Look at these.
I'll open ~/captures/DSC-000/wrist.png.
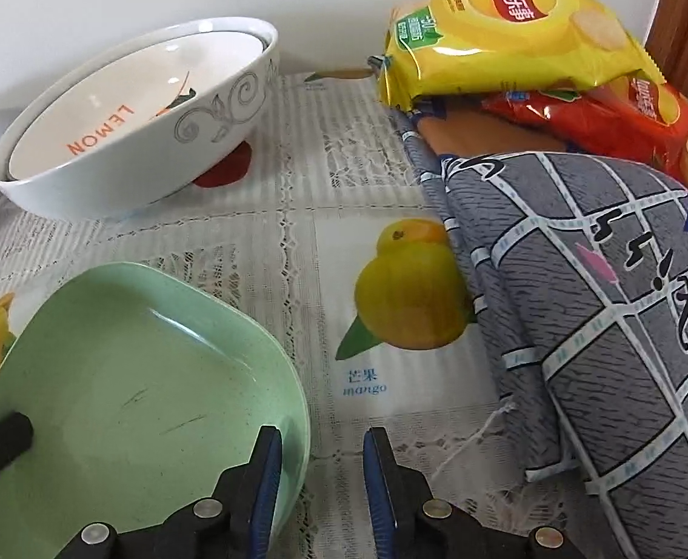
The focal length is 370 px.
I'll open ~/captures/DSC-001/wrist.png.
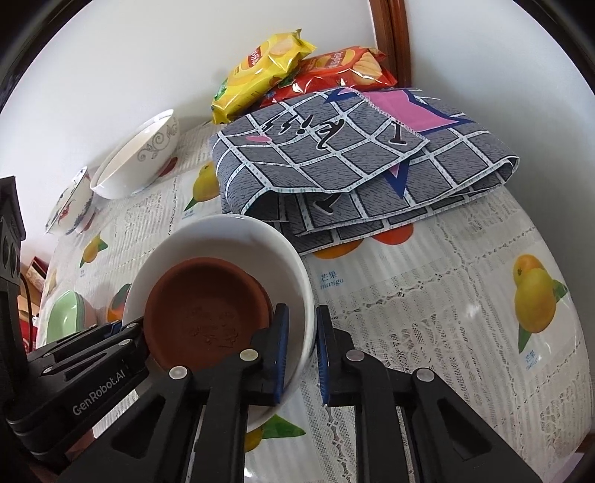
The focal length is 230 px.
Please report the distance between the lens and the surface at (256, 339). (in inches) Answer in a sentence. I'd say 3.5 inches.
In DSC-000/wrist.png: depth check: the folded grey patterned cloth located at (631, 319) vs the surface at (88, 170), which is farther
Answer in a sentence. The surface at (88, 170) is farther.
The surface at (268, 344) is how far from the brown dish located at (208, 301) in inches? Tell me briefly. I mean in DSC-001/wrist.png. Estimated: 2.3 inches.
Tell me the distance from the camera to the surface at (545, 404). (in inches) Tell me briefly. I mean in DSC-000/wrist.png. Looks like 4.3 inches.
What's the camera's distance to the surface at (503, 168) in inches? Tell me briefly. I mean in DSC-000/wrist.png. 5.7 inches, roughly.
